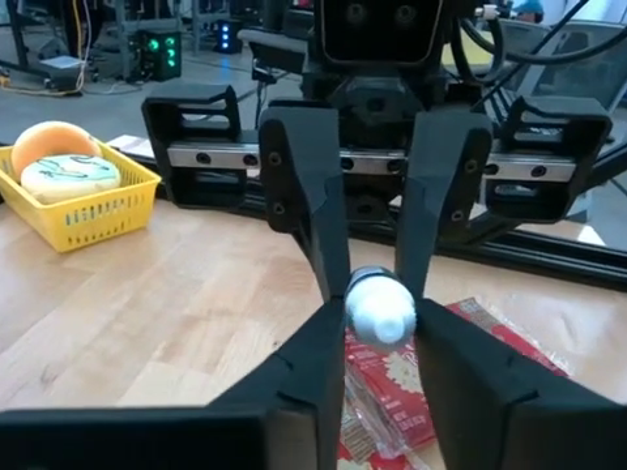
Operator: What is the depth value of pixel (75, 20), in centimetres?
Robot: Around 390.4 cm.
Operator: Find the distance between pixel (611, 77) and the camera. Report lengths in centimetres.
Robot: Around 129.0 cm.
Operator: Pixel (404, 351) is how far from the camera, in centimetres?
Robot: Its depth is about 31.4 cm.
